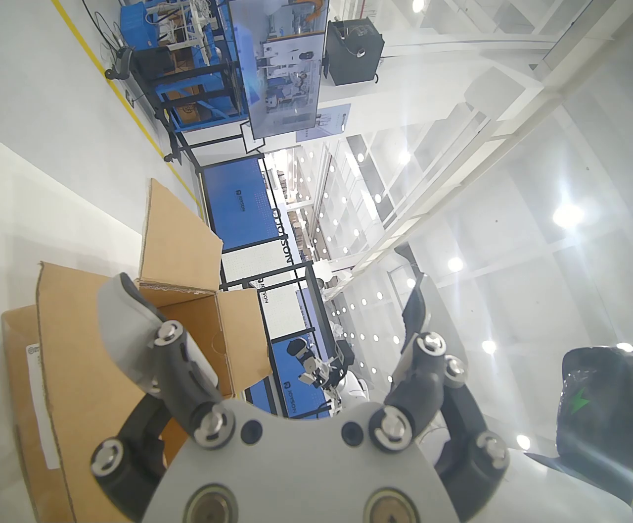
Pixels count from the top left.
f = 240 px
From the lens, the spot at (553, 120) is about 3.60 metres away.
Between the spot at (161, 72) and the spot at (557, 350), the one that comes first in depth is the spot at (161, 72).
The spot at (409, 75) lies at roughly 3.21 metres from the camera.
